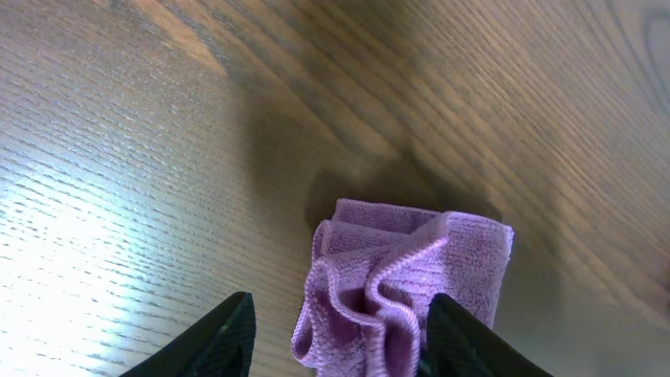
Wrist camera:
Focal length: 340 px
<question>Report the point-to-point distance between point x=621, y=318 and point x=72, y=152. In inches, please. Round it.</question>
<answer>20 in</answer>
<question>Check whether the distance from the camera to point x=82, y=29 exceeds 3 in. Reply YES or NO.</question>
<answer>YES</answer>
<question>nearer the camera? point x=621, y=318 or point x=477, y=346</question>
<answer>Point x=477, y=346</answer>
